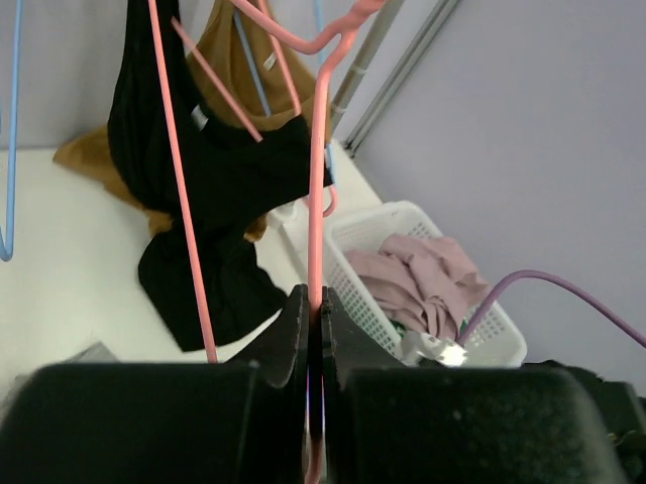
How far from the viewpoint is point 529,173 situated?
2.443 ft

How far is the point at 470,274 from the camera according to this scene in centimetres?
70.2

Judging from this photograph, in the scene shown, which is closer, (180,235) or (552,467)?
(552,467)

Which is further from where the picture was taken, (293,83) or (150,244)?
(150,244)

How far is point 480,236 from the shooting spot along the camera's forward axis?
84.3 centimetres

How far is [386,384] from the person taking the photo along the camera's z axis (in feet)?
0.108

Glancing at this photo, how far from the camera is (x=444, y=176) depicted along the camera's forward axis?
2.884ft

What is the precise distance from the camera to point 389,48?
820mm

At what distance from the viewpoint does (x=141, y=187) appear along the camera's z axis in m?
0.535

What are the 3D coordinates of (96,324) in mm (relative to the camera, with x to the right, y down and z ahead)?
(-280, 96, 479)

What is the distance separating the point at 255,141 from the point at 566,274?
0.653m

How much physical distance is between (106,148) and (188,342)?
331mm

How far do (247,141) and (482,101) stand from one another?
1.938 ft

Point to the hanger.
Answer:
(317, 203)

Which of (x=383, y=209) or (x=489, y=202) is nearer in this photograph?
(x=383, y=209)

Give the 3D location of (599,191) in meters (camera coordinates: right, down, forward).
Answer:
(0.471, -0.094, 0.667)

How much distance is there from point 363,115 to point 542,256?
20.67 inches

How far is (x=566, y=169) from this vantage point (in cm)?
69.6
